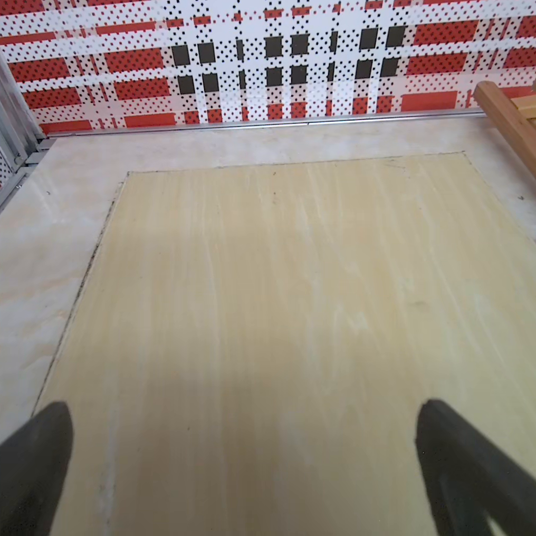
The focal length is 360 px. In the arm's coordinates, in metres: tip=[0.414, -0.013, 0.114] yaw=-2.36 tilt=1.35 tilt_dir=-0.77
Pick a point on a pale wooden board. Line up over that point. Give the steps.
Pale wooden board: at (298, 298)
Spot straight below the gripper: (262, 523)
Gap right in the picture ≈ 0.029 m
Gap up in the picture ≈ 0.110 m
Picture right, in the arm's axes = (cos(yaw), sin(yaw)) = (cos(-2.36), sin(-2.36)) = (-0.710, -0.704)
Picture up, in the arm's axes = (-sin(yaw), cos(yaw)) = (0.704, -0.710)
Move = gap right * picture right + gap up * picture up = 0.029 * (-0.710, -0.704) + 0.110 * (0.704, -0.710) = (0.057, -0.099) m
Target = tip + move = (0.414, -0.013) + (0.057, -0.099) = (0.471, -0.112) m
Length of the move = sqrt(0.057^2 + (-0.099)^2) = 0.114 m
Already lined up (within 0.02 m)? 0.114 >= 0.02, so no
